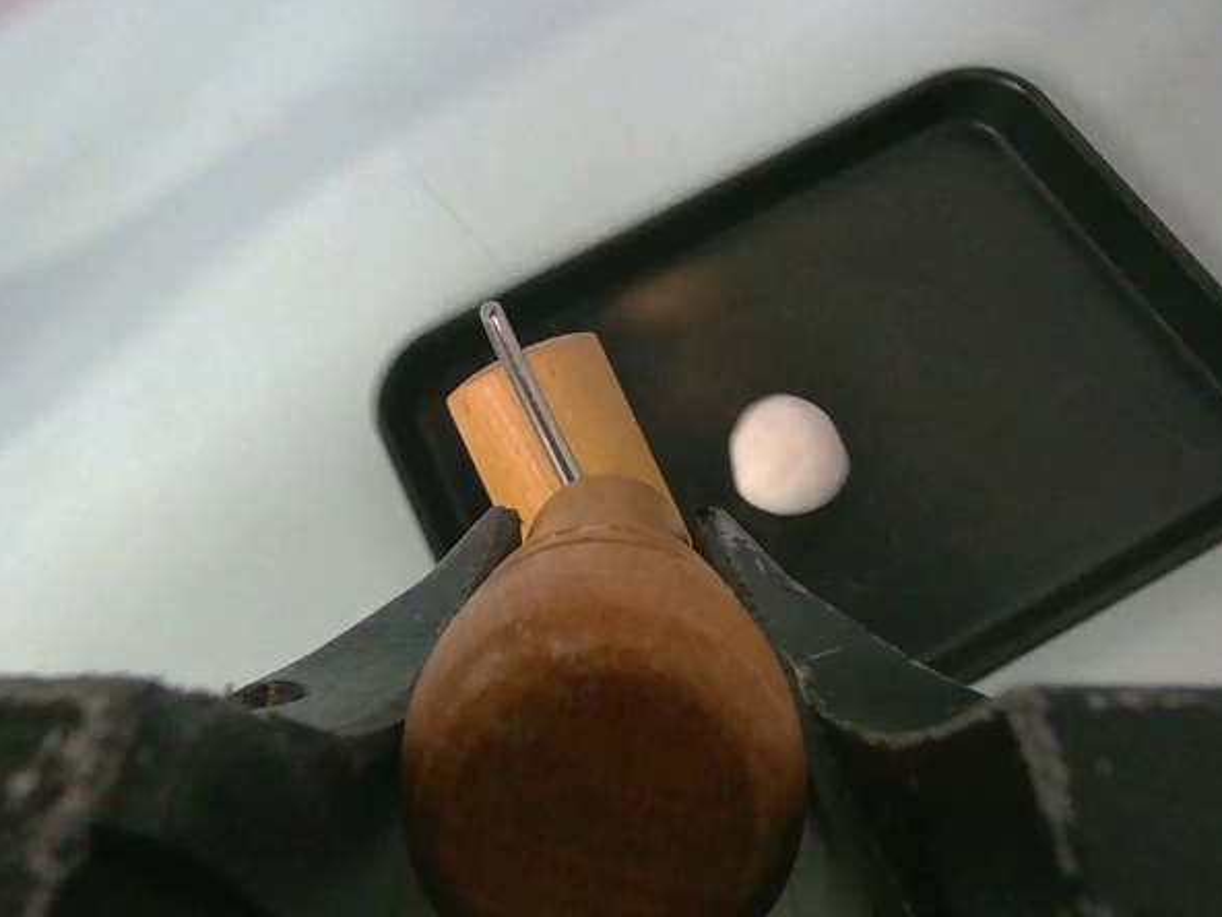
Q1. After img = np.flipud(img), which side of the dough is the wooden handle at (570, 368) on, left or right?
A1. Left.

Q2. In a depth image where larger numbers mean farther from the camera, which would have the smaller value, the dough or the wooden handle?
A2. The wooden handle.

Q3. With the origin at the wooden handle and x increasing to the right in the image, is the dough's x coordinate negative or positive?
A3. Positive.

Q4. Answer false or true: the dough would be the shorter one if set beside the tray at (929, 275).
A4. True.

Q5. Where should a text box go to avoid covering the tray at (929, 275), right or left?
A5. Left.

